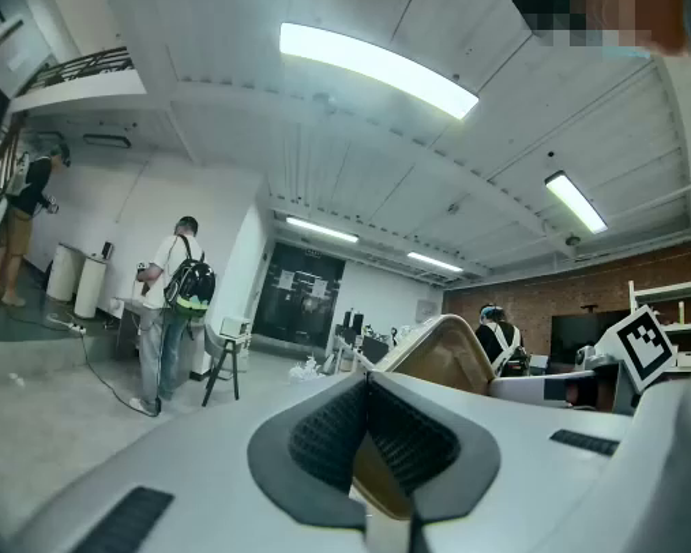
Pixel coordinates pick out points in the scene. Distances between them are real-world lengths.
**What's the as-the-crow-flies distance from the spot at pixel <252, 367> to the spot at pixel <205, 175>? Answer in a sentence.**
The distance of the spot at pixel <252, 367> from the spot at pixel <205, 175> is about 3.37 meters.

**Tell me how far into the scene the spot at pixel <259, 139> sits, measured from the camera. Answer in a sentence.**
The estimated depth of the spot at pixel <259, 139> from the camera is 2.30 meters.

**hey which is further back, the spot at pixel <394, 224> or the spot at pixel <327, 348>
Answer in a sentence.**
Measured from the camera, the farther of the spot at pixel <394, 224> and the spot at pixel <327, 348> is the spot at pixel <327, 348>.

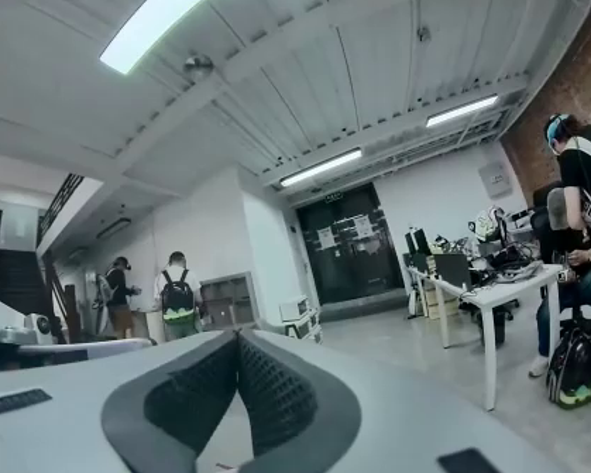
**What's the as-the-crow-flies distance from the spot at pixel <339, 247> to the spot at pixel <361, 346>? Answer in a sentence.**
The distance of the spot at pixel <339, 247> from the spot at pixel <361, 346> is about 2.61 meters.

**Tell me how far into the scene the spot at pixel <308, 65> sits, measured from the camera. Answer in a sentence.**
The estimated depth of the spot at pixel <308, 65> from the camera is 1.86 meters.

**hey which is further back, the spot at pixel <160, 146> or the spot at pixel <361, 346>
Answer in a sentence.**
Measured from the camera, the farther of the spot at pixel <160, 146> and the spot at pixel <361, 346> is the spot at pixel <361, 346>.

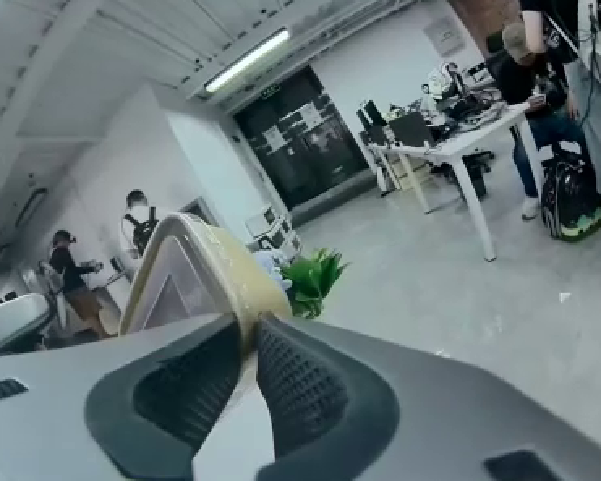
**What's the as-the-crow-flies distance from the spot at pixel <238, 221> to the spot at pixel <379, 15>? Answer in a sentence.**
The distance of the spot at pixel <238, 221> from the spot at pixel <379, 15> is about 4.63 meters.

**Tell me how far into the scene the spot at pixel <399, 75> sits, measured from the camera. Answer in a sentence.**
The estimated depth of the spot at pixel <399, 75> from the camera is 4.09 meters.

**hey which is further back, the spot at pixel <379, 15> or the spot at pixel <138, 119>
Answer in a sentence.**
Measured from the camera, the farther of the spot at pixel <379, 15> and the spot at pixel <138, 119> is the spot at pixel <379, 15>.

